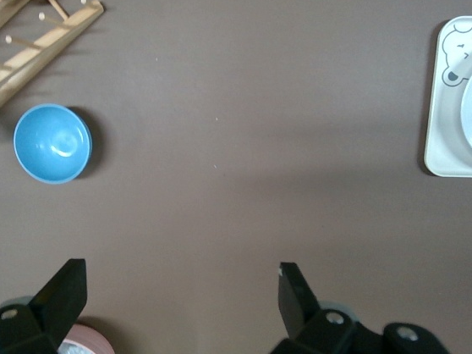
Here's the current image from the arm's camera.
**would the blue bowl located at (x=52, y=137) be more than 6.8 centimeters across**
yes

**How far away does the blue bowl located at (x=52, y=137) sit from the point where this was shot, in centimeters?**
~58.5 centimeters

